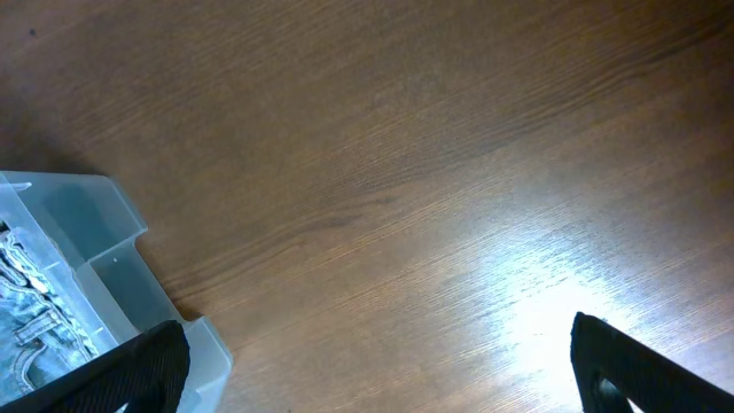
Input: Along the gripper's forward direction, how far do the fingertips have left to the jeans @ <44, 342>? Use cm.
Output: Looks like 13.7cm.
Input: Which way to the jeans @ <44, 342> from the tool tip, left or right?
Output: Should be left.
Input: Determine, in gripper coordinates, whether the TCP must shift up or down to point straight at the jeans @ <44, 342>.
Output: You'd move down.
